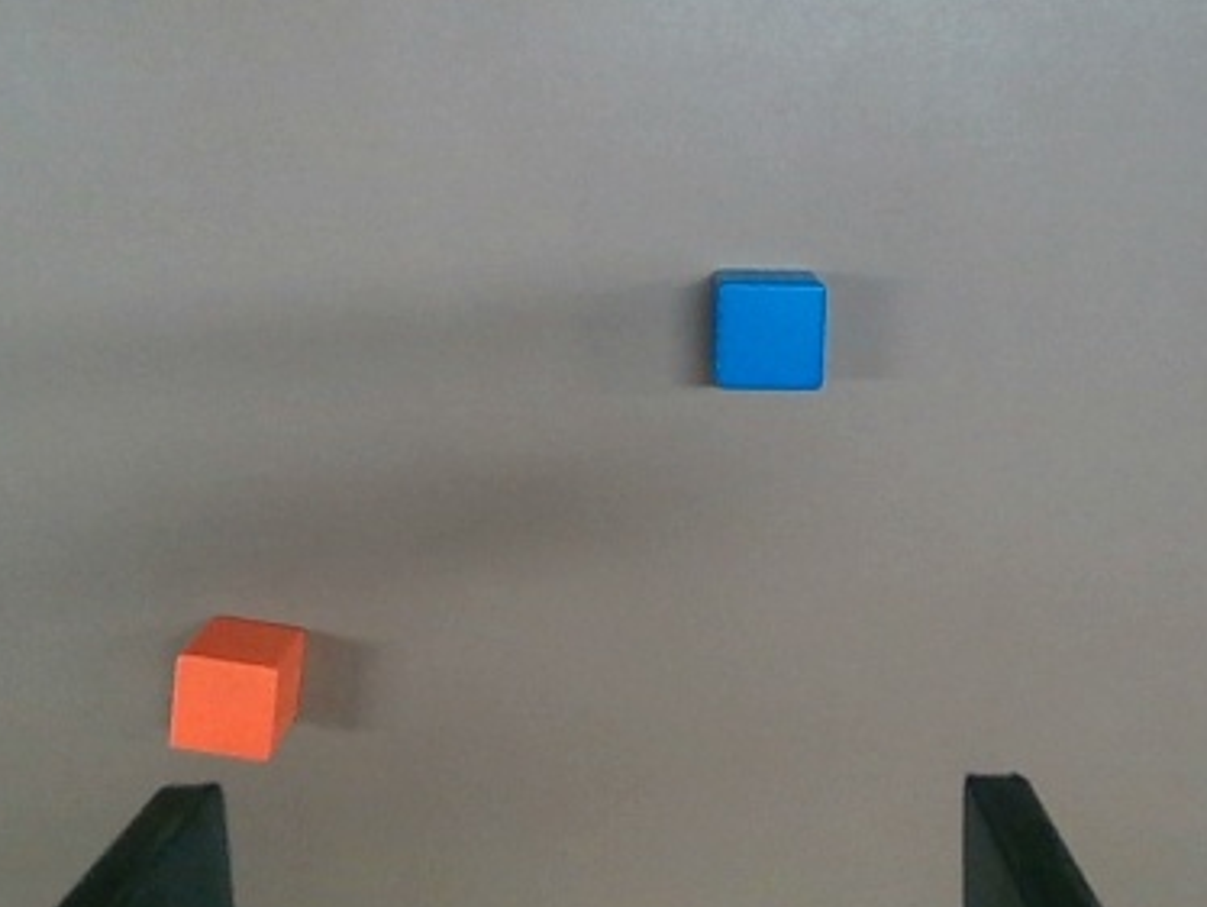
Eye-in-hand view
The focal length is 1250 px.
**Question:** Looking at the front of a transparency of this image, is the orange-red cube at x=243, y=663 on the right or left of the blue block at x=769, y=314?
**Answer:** left

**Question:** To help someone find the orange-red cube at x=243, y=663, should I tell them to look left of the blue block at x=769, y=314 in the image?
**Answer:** yes

